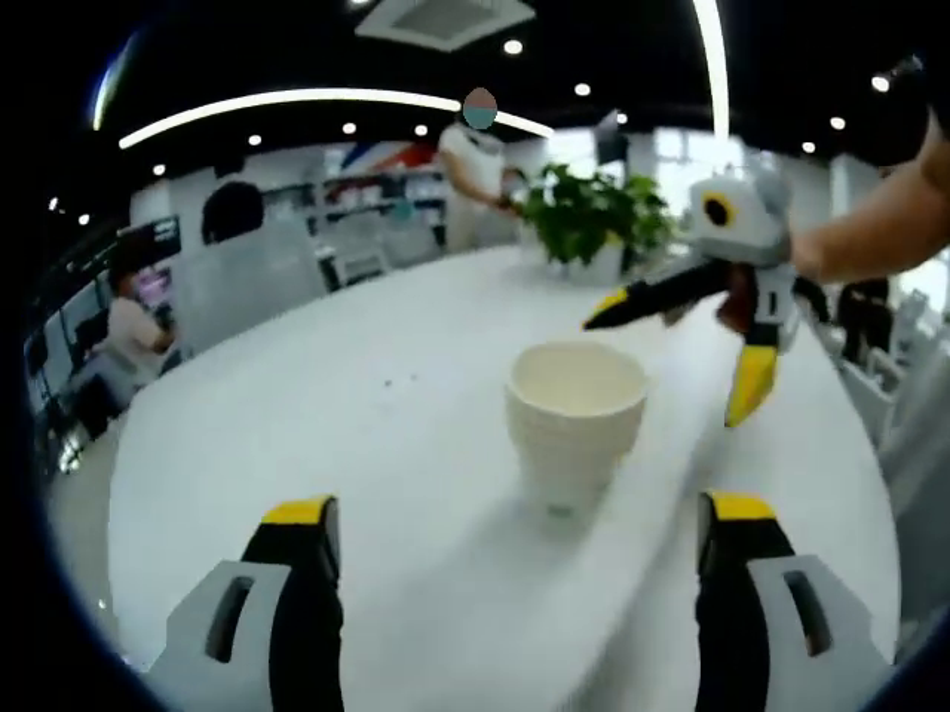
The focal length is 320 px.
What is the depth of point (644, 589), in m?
0.144
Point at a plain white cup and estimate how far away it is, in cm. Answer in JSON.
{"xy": [566, 441], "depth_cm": 13.4}
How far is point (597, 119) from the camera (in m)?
4.204
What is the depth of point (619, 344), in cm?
43.6
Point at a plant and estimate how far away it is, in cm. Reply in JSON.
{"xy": [579, 214], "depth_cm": 61.5}
